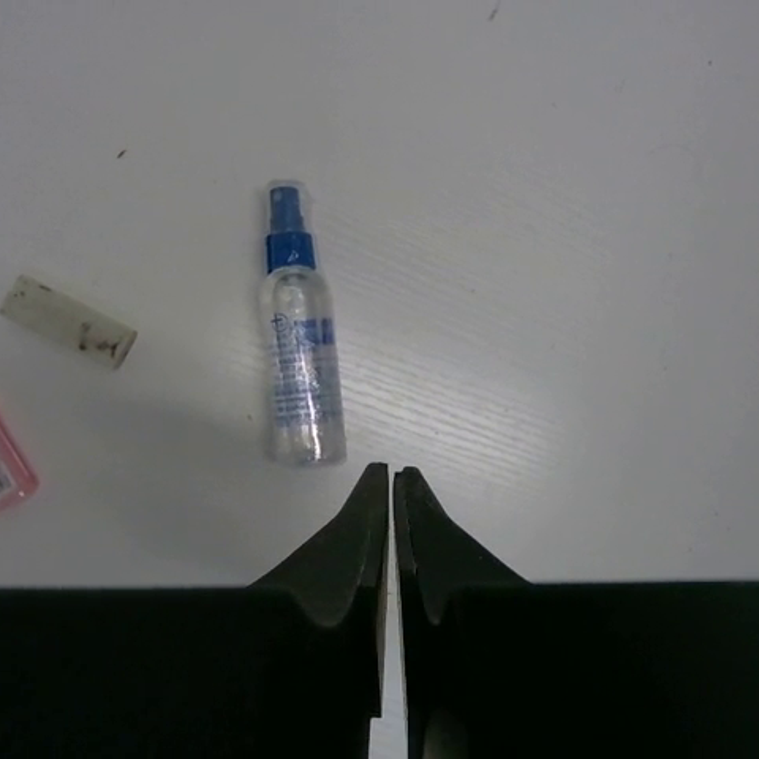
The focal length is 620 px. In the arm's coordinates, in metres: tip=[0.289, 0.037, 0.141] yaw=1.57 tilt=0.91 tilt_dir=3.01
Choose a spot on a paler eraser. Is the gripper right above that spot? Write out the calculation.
Paler eraser: pixel (48, 312)
Going straight down, the gripper lands at: (344, 448)
Offset right in the image ≈ -0.132 m
Offset up in the image ≈ 0.062 m
Image right, in the arm's axes = (cos(yaw), sin(yaw)) = (cos(1.57), sin(1.57)) = (0.001, 1.000)
Image up, in the arm's axes = (-sin(yaw), cos(yaw)) = (-1.000, 0.001)
Move = offset right × image right + offset up × image up = -0.132 × (0.001, 1.000) + 0.062 × (-1.000, 0.001) = (-0.062, -0.132) m
New position = tip + move = (0.289, 0.037) + (-0.062, -0.132) = (0.227, -0.095) m
Distance to move = √((-0.062)² + (-0.132)²) = 0.146 m
Lined up (within 0.02 m)? 0.146 ≥ 0.02, so no
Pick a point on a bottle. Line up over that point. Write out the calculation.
Bottle: pixel (307, 422)
Going straight down, the gripper lands at: (344, 448)
Offset right in the image ≈ -0.017 m
Offset up in the image ≈ 0.012 m
Image right, in the arm's axes = (cos(yaw), sin(yaw)) = (cos(1.57), sin(1.57)) = (0.001, 1.000)
Image up, in the arm's axes = (-sin(yaw), cos(yaw)) = (-1.000, 0.001)
Move = offset right × image right + offset up × image up = -0.017 × (0.001, 1.000) + 0.012 × (-1.000, 0.001) = (-0.012, -0.017) m
New position = tip + move = (0.289, 0.037) + (-0.012, -0.017) = (0.277, 0.020) m
Distance to move = √((-0.012)² + (-0.017)²) = 0.021 m
Lined up before the move (within 0.02 m)? 0.021 ≥ 0.02, so no
